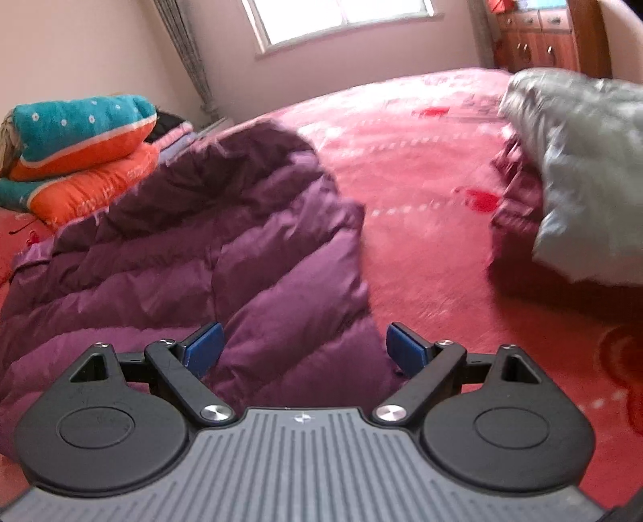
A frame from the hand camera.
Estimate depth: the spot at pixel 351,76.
Around 71.6 in.
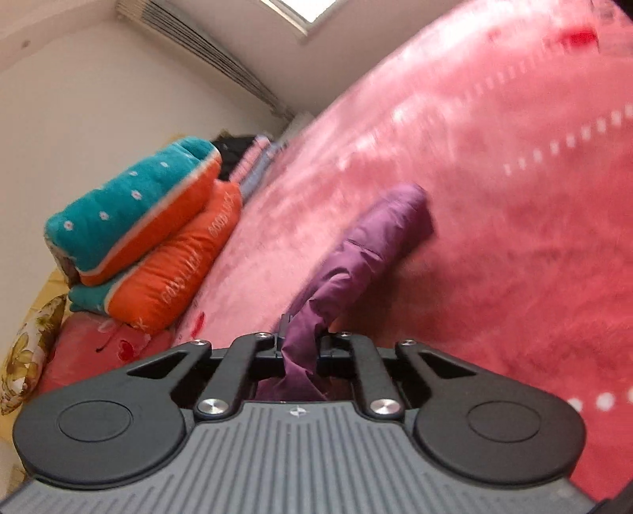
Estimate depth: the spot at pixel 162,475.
Around 1.5 in.
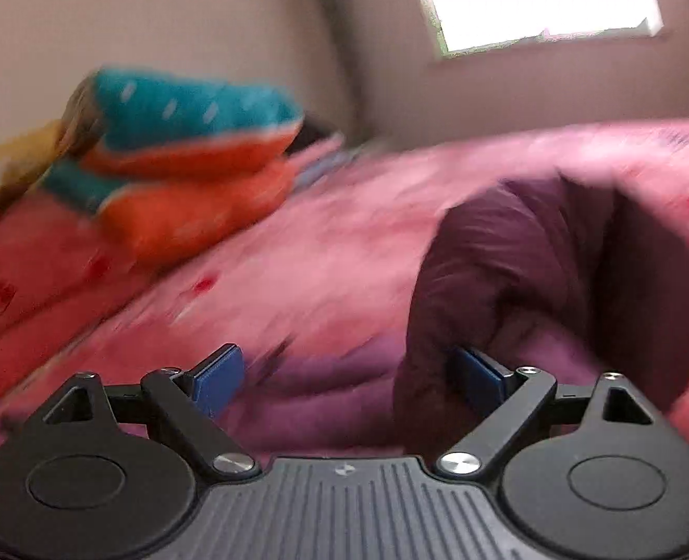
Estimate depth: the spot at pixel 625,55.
Around 51.7 in.
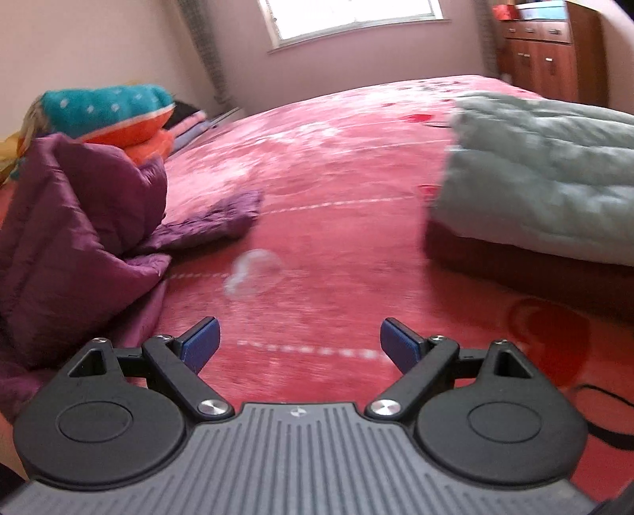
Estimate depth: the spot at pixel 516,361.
Around 2.8 in.
